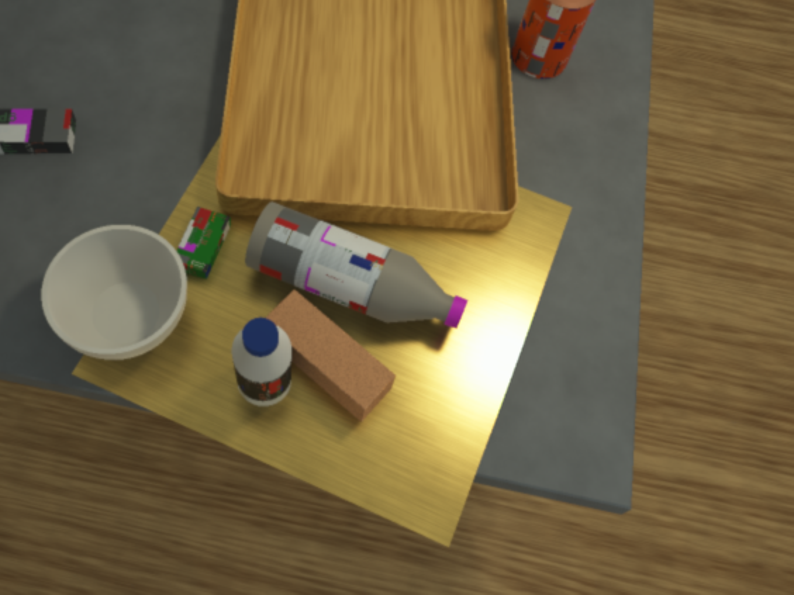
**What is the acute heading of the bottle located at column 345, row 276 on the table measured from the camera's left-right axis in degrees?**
around 21 deg

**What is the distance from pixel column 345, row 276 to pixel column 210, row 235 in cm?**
around 15 centimeters

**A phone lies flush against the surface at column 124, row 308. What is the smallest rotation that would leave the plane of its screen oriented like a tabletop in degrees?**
around 0 deg

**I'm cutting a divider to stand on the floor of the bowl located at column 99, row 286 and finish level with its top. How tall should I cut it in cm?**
around 6 centimeters

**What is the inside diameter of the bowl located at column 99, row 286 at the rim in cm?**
around 12 centimeters

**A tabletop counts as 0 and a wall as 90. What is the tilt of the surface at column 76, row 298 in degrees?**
around 53 deg

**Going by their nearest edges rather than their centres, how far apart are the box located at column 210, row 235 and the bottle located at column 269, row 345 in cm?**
around 9 centimeters

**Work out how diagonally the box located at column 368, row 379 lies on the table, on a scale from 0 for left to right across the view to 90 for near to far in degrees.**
around 40 deg

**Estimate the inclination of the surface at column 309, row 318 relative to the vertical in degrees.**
around 90 deg

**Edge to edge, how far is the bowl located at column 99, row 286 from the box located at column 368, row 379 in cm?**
around 7 centimeters

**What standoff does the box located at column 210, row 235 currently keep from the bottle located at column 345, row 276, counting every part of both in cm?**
around 4 centimeters

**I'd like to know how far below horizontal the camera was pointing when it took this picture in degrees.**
around 65 deg

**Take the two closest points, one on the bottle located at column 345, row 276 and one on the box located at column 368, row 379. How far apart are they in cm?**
around 1 centimeter

